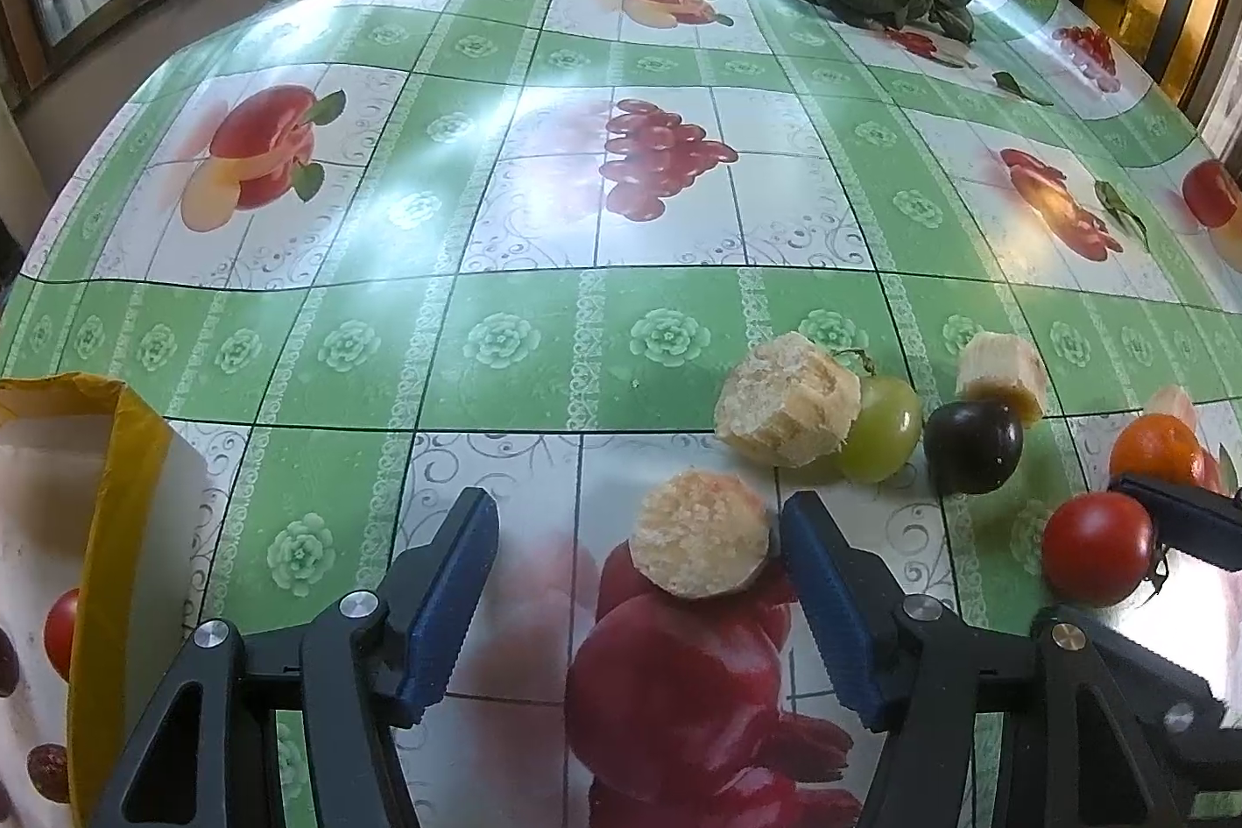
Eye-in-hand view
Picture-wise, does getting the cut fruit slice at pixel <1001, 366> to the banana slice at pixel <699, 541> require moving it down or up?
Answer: Down
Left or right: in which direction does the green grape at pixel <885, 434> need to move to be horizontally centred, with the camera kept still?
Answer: Left
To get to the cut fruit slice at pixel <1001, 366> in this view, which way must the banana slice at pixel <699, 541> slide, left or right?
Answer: Right
